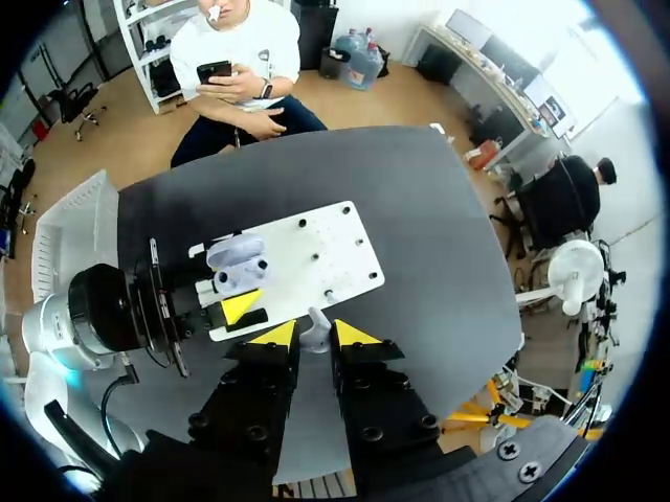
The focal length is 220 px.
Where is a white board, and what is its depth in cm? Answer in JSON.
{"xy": [345, 269], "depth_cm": 35.6}
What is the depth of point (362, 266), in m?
0.362
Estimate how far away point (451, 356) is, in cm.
34.3
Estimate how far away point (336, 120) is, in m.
1.445
